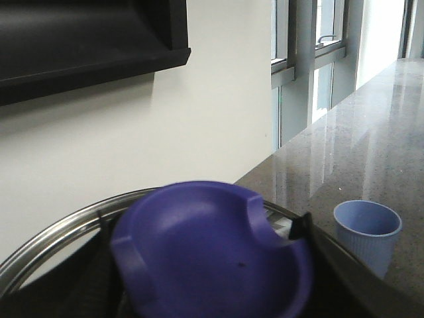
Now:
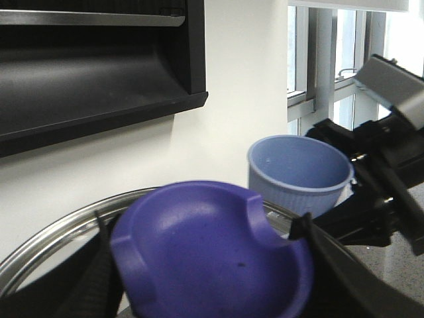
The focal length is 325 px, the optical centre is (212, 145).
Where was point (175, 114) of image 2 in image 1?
[156, 73]
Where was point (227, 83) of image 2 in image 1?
[210, 42]
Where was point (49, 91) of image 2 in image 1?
[7, 40]
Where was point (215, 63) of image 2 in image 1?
[197, 18]
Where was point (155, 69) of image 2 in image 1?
[131, 20]
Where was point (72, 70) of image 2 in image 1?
[33, 17]
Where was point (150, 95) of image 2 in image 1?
[127, 50]
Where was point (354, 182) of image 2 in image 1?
moved
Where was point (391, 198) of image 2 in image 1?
moved
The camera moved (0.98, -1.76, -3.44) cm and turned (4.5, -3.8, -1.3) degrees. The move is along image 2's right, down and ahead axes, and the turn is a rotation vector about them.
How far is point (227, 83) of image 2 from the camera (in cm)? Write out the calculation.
In image 1: (210, 42)
Lens distortion: small
With the camera's turn undone = (210, 42) rotated by (-4.5, 3.8, 1.3) degrees = (233, 70)
Disparity in y = 70 - 83 = -13 px
Pixels from centre = 70 - 145 = -75 px
Depth = (focal length × move down - pixels from centre × move ahead) / disparity = (325 × (-1.76) - (-75) × (-3.44)) / (-13) = (-572 - 258) / (-13) = -830 / (-13) = 63.8 cm
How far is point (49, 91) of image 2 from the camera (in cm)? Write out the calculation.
In image 1: (7, 40)
Lens distortion: small
With the camera's turn undone = (7, 40) rotated by (-4.5, 3.8, 1.3) degrees = (42, 67)
Disparity in y = 67 - 91 = -24 px
Pixels from centre = 67 - 145 = -78 px
Depth = (focal length × move down - pixels from centre × move ahead) / disparity = (325 × (-1.76) - (-78) × (-3.44)) / (-24) = (-572 - 268.32) / (-24) = -840.32 / (-24) = 35.0 cm
